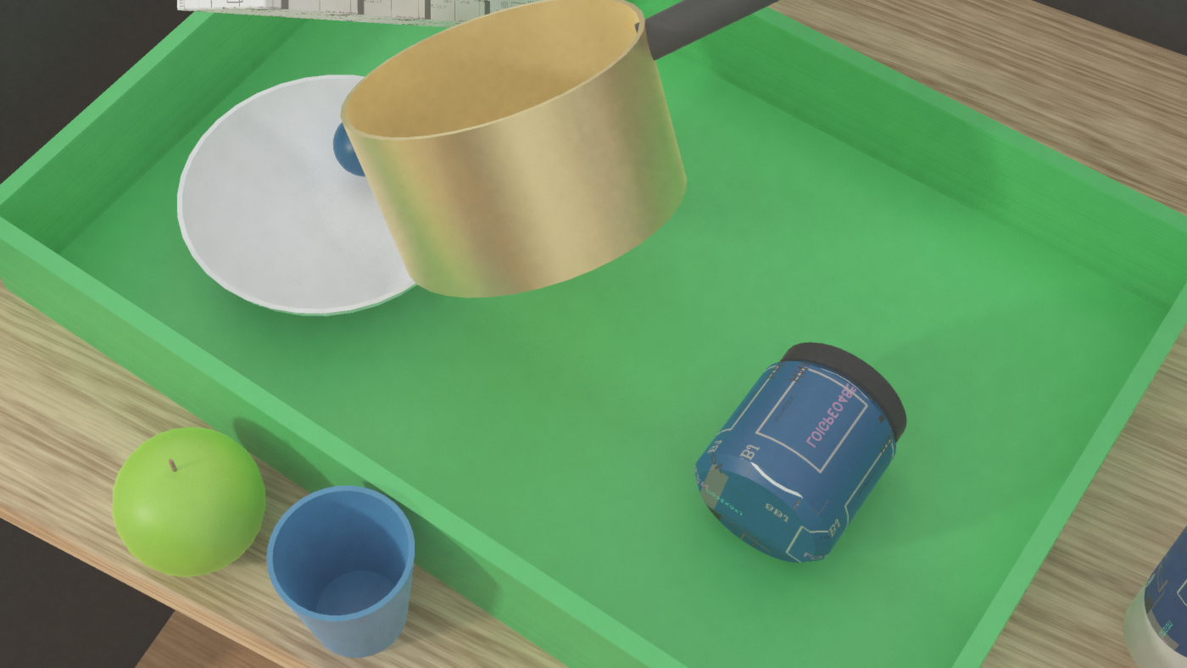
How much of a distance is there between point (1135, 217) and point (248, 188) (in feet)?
1.750

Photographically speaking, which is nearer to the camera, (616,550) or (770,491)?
(770,491)

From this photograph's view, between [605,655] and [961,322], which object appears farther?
[961,322]

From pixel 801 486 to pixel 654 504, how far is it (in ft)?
0.366

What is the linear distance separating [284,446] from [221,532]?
6.2 centimetres

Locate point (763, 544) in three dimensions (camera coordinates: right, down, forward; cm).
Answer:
(9.2, 11.4, 88.1)

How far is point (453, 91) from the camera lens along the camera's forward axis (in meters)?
0.950

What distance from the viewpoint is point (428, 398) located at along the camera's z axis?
3.111ft

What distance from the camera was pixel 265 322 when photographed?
3.201 feet

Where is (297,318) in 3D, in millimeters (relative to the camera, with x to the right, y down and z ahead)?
(-178, -9, 977)

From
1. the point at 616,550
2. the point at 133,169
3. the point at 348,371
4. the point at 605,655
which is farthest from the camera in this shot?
the point at 133,169

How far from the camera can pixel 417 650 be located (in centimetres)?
86.9

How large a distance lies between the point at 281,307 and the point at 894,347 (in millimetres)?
359

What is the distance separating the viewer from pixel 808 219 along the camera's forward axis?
1.017 m

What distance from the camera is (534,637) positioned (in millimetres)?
863

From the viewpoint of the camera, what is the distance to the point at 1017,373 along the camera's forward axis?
958 millimetres

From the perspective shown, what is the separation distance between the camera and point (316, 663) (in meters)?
0.865
